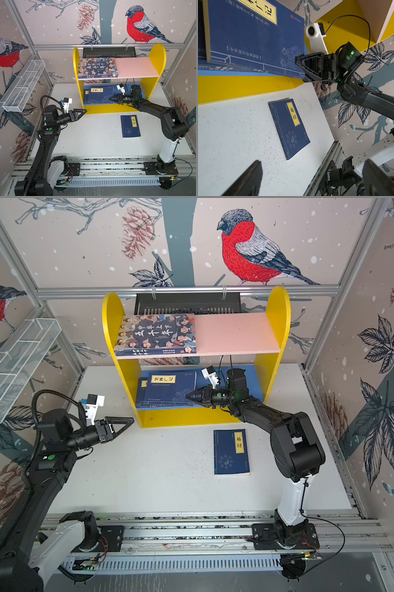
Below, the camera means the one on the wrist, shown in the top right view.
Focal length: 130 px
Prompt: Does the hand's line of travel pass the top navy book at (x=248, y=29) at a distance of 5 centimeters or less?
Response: no

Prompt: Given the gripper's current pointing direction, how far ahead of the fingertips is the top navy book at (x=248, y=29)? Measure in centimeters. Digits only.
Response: 13.3

